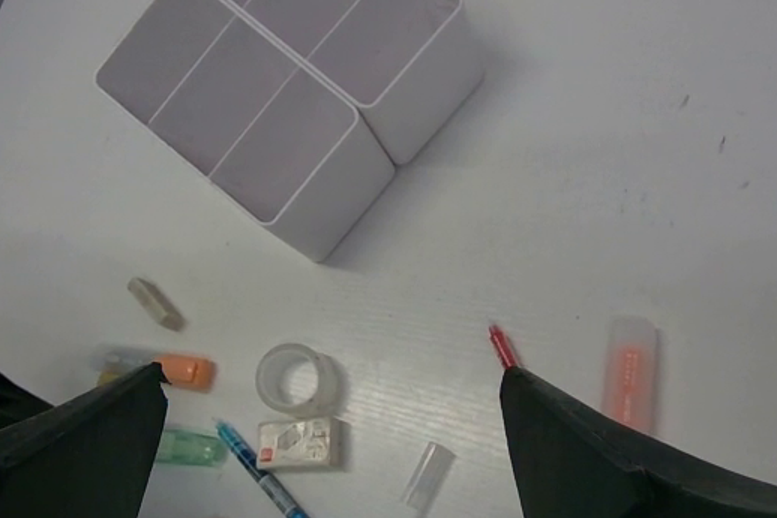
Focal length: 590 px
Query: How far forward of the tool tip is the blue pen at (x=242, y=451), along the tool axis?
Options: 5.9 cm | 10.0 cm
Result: 10.0 cm
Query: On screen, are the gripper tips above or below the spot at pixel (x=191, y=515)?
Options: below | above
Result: above
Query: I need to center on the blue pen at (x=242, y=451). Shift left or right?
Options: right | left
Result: left
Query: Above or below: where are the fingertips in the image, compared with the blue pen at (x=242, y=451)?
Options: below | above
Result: above
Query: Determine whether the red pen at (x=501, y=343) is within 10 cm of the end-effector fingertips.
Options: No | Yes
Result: No
